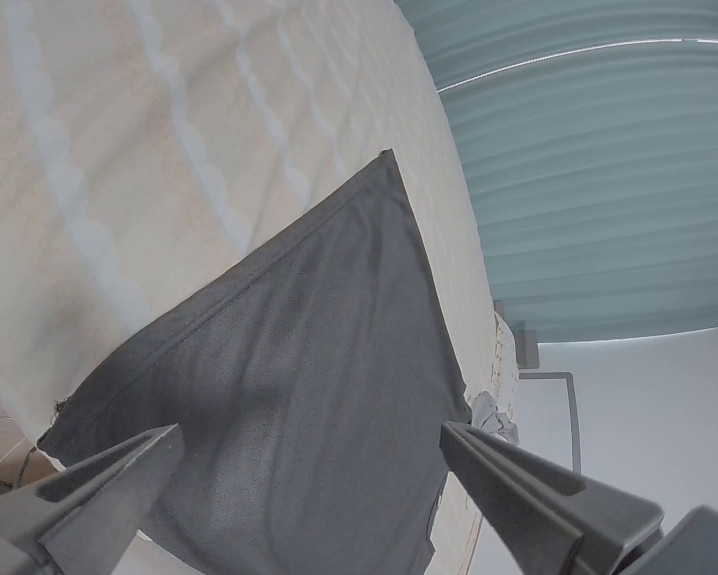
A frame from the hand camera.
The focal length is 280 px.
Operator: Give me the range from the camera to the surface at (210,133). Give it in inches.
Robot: approx. 5.6 inches
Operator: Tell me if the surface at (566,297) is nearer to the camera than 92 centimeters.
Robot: no
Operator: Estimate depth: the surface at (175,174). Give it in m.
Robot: approx. 0.123 meters
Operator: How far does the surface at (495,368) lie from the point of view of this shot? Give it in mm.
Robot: approx. 1291 millimeters
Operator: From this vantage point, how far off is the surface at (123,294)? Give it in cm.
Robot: approx. 9.7 centimeters
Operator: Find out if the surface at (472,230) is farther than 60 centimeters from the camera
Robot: yes
